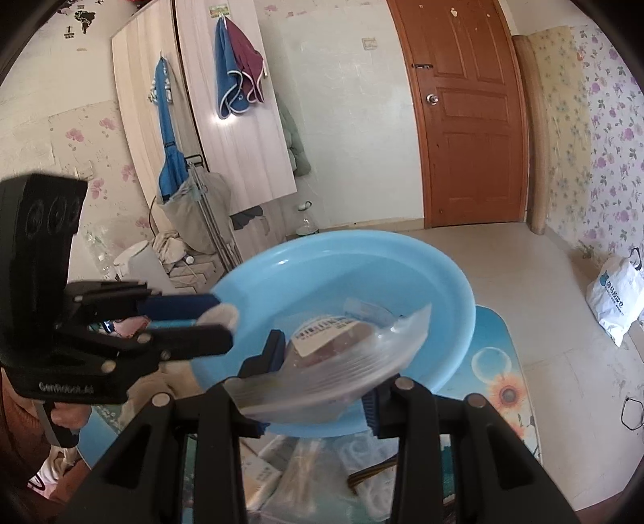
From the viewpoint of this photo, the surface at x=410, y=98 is forty-five inches away.
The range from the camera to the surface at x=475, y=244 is fifty-two inches.
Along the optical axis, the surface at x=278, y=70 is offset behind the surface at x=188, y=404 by forty-one inches.
